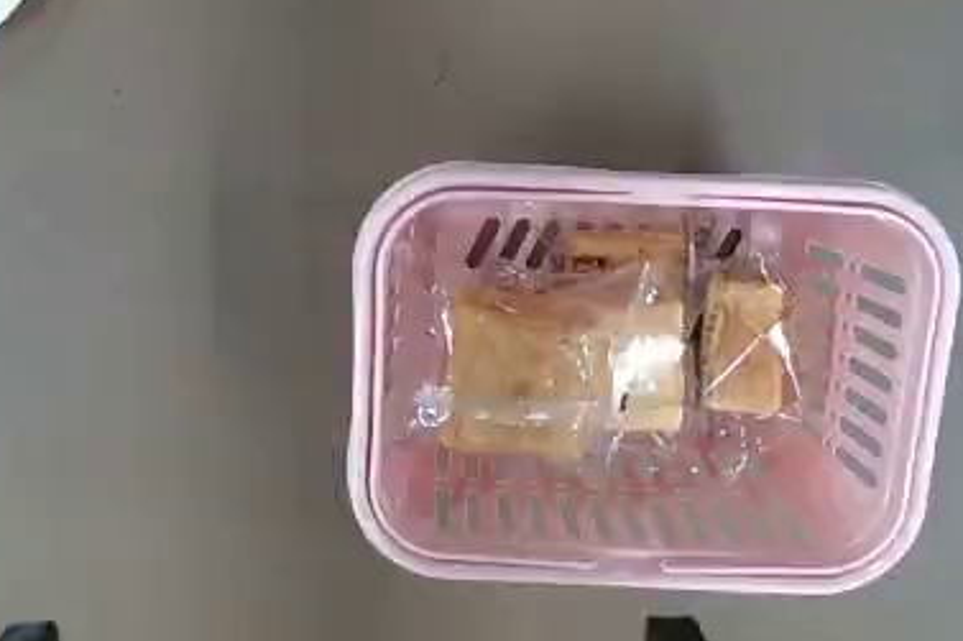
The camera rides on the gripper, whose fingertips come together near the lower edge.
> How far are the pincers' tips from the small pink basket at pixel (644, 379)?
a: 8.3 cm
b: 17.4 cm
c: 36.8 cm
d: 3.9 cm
c
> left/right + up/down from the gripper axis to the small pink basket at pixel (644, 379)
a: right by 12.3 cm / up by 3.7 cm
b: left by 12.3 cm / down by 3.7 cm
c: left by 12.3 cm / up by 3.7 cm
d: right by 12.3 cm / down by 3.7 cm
d
